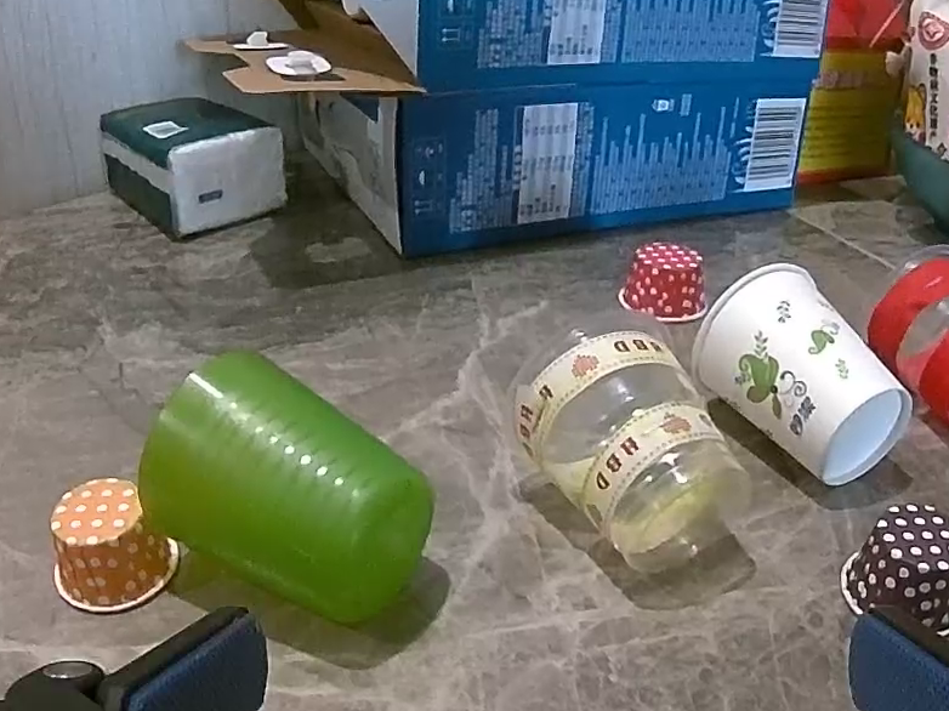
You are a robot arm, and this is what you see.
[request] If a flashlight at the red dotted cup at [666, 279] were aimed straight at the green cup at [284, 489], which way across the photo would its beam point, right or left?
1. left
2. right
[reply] 1. left
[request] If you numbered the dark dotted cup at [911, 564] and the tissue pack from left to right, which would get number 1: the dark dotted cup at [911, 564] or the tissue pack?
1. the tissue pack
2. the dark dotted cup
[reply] 1. the tissue pack
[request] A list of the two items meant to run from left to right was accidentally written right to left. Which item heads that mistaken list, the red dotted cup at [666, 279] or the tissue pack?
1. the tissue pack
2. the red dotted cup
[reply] 2. the red dotted cup
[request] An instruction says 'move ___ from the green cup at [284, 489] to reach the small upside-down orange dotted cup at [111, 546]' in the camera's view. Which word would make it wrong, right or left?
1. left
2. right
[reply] 2. right
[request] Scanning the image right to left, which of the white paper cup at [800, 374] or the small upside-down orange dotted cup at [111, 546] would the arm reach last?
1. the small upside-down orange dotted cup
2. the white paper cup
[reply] 1. the small upside-down orange dotted cup
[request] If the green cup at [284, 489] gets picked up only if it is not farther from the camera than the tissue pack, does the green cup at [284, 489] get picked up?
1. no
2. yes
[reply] 2. yes
